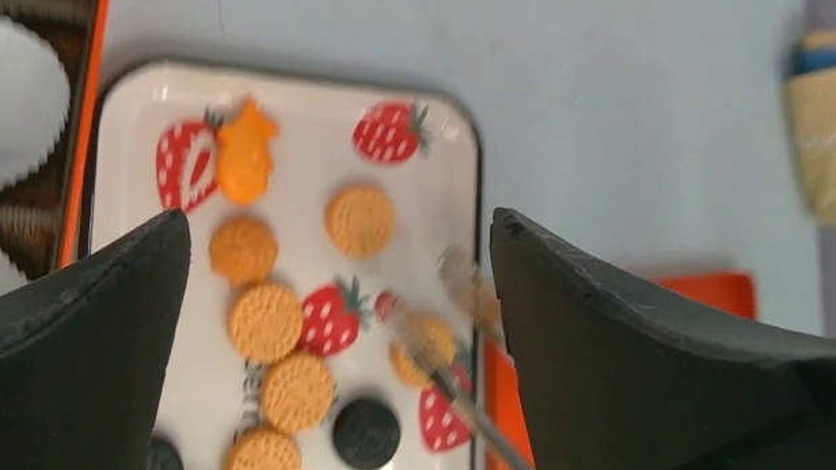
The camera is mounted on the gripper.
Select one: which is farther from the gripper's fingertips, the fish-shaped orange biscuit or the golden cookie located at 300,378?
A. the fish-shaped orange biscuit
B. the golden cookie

B

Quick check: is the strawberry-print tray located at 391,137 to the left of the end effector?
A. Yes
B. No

B

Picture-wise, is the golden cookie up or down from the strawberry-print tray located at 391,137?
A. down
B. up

A

